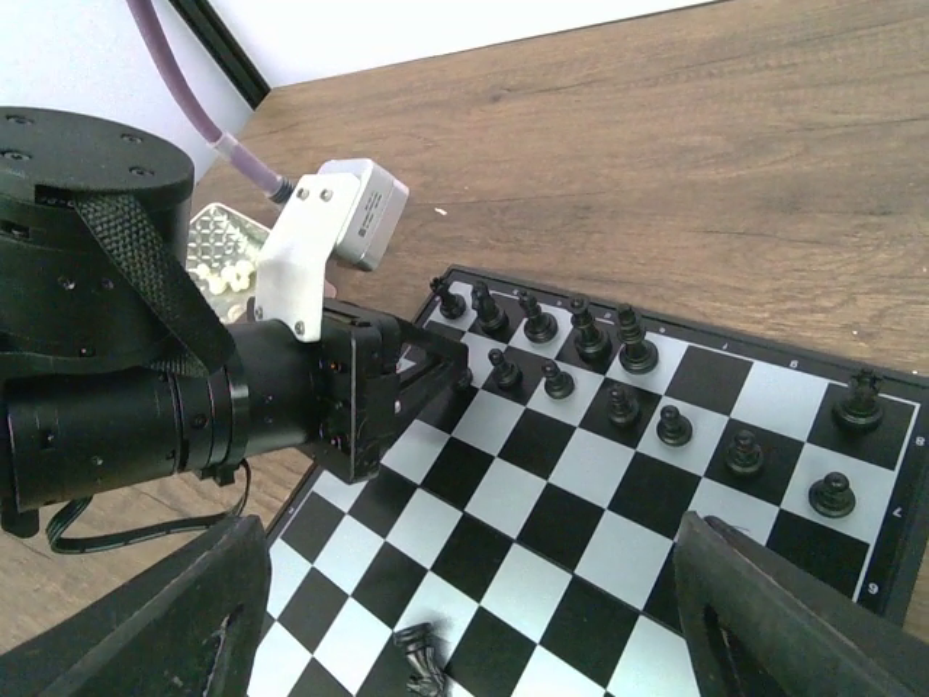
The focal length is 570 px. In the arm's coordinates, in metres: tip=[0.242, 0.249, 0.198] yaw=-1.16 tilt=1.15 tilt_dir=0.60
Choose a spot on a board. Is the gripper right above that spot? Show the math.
Board: pixel (514, 526)
Spot straight below the gripper: (642, 688)
Offset right in the image: about -0.047 m
Offset up in the image: about 0.068 m
Image right, in the arm's axes = (cos(yaw), sin(yaw)) = (cos(-1.16), sin(-1.16)) = (0.399, -0.917)
Image up, in the arm's axes = (-sin(yaw), cos(yaw)) = (0.917, 0.399)
Move = offset right * image right + offset up * image up = -0.047 * (0.399, -0.917) + 0.068 * (0.917, 0.399) = (0.044, 0.070) m
Target = tip + move = (0.242, 0.249) + (0.044, 0.070) = (0.286, 0.319) m
Length of the move = sqrt(0.044^2 + 0.070^2) = 0.083 m
Lined up (within 0.02 m)? 0.083 >= 0.02, so no
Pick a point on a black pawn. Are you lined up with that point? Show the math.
Black pawn: pixel (831, 494)
Spot straight below the gripper: (642, 688)
Offset right in the image: about 0.084 m
Offset up in the image: about 0.057 m
Image right, in the arm's axes = (cos(yaw), sin(yaw)) = (cos(-1.16), sin(-1.16)) = (0.399, -0.917)
Image up, in the arm's axes = (-sin(yaw), cos(yaw)) = (0.917, 0.399)
Move = offset right * image right + offset up * image up = 0.084 * (0.399, -0.917) + 0.057 * (0.917, 0.399) = (0.086, -0.054) m
Target = tip + move = (0.242, 0.249) + (0.086, -0.054) = (0.328, 0.195) m
Length of the move = sqrt(0.086^2 + (-0.054)^2) = 0.102 m
Lined up (within 0.02 m)? 0.102 >= 0.02, so no
